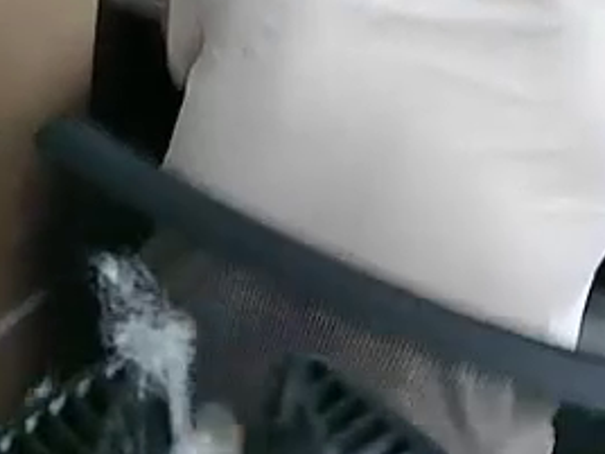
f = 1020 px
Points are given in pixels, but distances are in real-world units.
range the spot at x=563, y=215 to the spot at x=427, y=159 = 4.1 in
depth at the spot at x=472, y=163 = 28.0 in
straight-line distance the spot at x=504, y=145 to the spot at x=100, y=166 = 11.9 in
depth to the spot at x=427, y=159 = 28.1 in
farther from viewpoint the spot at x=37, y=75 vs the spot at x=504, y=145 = the spot at x=37, y=75
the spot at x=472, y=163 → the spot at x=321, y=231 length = 4.5 in
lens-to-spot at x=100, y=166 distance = 21.0 in
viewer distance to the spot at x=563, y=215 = 28.6 in
